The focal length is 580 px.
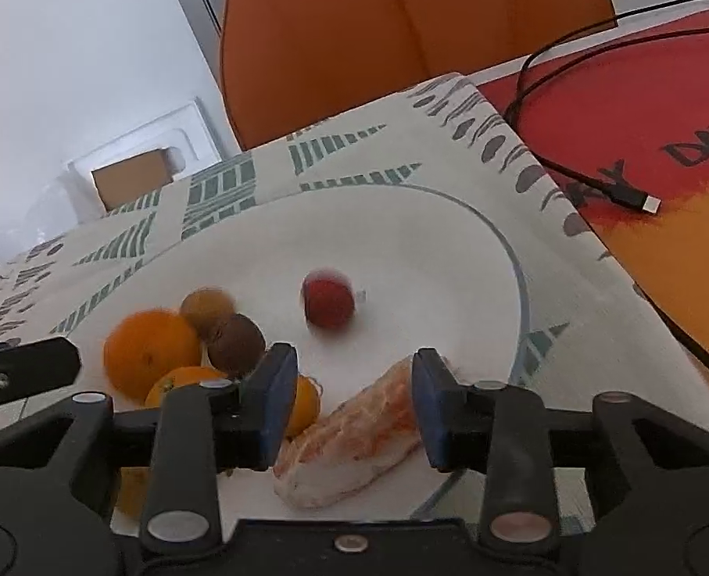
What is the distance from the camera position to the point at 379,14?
65.5 cm

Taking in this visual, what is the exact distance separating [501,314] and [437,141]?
200 millimetres

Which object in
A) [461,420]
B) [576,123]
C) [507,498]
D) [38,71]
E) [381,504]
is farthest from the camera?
[38,71]

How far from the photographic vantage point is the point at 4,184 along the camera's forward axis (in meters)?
1.62

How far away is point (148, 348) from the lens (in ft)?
0.77

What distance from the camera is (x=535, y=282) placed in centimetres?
21.8

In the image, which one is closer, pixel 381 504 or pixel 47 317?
pixel 381 504

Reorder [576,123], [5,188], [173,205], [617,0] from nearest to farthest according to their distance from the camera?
[576,123]
[173,205]
[617,0]
[5,188]

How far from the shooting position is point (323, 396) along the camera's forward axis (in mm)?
217

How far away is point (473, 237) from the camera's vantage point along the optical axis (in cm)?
21.0

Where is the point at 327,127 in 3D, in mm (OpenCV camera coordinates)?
(-22, -126, 448)

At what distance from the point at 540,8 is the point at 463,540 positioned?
0.68 m

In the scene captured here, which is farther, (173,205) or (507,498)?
(173,205)

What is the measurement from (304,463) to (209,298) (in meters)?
0.11

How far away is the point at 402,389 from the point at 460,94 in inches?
10.47

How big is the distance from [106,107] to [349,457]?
1664 mm

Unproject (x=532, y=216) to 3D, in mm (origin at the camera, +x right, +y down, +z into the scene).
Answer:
(77, -30, 243)

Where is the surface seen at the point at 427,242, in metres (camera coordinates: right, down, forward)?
(0.029, -0.018, 0.229)

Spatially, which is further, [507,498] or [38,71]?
[38,71]

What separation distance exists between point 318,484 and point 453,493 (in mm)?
41

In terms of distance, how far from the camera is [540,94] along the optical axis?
15.00 inches

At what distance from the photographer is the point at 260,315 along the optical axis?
0.26 metres

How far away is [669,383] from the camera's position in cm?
15.7
